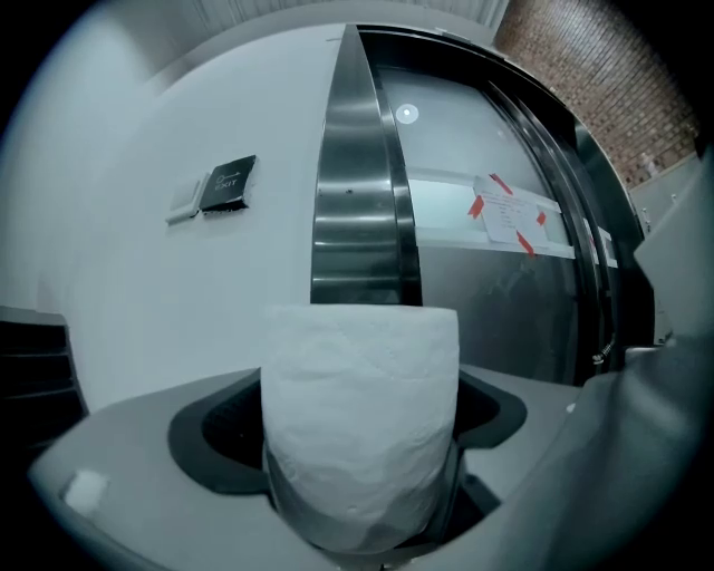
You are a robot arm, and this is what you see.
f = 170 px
distance camera to the spot at (212, 236) = 190 mm
estimated depth of the spot at (298, 170) = 200 mm
sensor-to-roll seen at (360, 419) distance = 63 mm
